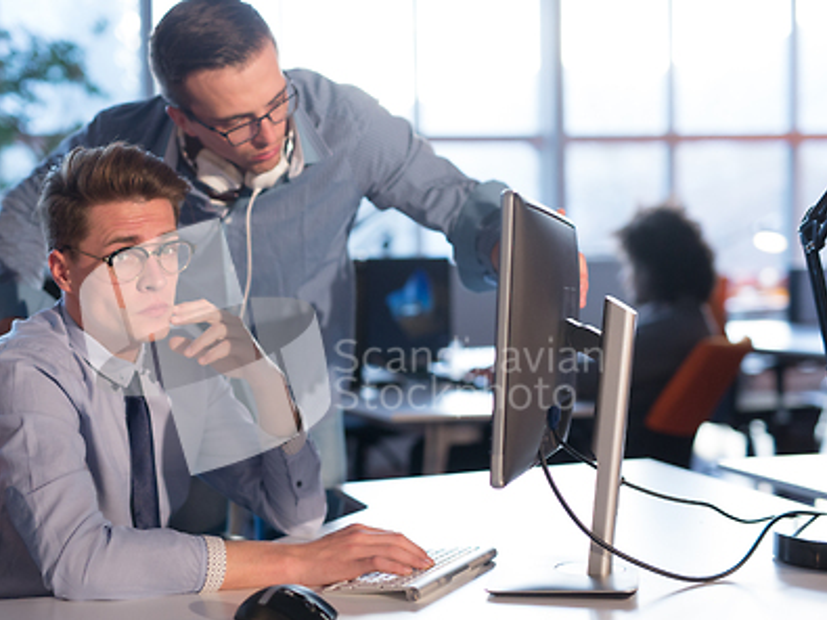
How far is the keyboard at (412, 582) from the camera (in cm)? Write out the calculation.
Endpoints: (324, 591), (496, 551)
Physical span ≈ 20.8 cm
Span in pixels = sqrt((496 - 324)^2 + (591 - 551)^2) = 177 px
Focal length ≈ 920 px
Depth = focal length * physical span / span in pixels = 920 * 20.8 / 177 = 108.1 cm
